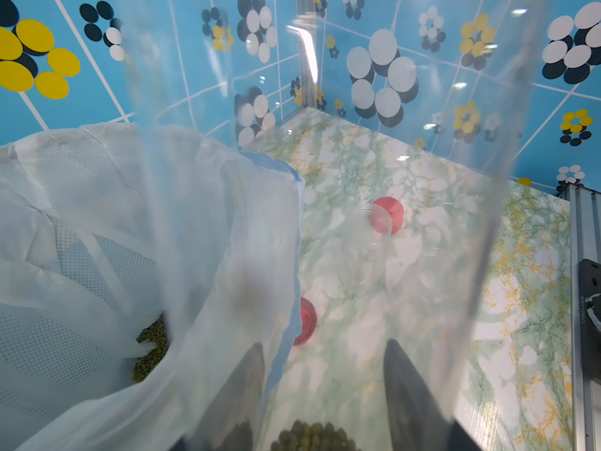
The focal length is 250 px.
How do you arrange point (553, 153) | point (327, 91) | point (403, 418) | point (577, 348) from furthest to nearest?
point (327, 91) → point (553, 153) → point (577, 348) → point (403, 418)

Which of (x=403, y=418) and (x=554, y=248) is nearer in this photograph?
(x=403, y=418)

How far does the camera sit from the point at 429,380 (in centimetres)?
34.4

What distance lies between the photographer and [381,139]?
0.678 metres

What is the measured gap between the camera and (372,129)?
0.701m

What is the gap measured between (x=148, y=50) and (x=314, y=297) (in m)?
0.472

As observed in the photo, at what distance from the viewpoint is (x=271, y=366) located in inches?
13.55

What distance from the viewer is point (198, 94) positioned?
50.6 cm

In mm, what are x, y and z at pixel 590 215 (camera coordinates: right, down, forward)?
(608, -19, 479)

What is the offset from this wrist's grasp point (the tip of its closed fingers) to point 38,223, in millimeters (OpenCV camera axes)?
(-235, -48, 142)

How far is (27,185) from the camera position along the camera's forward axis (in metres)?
0.225

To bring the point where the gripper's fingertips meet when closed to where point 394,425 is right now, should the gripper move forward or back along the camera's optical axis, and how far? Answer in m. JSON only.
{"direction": "back", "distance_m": 0.020}

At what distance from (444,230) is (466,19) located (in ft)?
1.333

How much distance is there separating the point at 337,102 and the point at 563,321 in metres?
0.667

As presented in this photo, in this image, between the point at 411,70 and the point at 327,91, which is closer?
the point at 411,70

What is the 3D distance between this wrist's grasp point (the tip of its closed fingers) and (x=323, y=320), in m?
0.333

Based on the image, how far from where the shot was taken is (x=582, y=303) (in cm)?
37.2

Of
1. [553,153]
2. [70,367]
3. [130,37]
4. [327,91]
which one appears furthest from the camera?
[327,91]

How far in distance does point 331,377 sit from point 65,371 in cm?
29.3

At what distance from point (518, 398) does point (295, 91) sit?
0.779 meters

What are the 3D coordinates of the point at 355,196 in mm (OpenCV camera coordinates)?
(132, -65, 576)

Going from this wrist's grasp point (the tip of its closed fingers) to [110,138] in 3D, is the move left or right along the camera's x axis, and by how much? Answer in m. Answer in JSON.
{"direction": "left", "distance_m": 0.174}

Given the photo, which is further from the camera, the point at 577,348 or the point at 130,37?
the point at 130,37

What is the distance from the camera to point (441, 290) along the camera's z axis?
442 mm

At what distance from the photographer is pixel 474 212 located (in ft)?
1.739

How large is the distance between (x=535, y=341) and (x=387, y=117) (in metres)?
0.551

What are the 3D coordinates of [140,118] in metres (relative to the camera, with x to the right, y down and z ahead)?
(-0.288, -0.183, 0.471)
